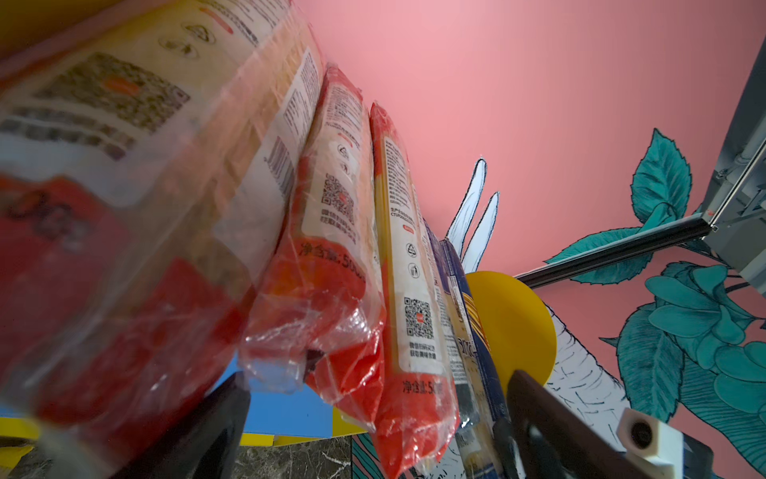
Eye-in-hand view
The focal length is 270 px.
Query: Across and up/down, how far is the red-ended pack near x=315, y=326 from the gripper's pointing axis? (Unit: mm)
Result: It's 21 mm left and 21 mm up in the gripper's frame.
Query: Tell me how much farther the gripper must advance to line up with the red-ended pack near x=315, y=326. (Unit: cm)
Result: It's 0.5 cm.
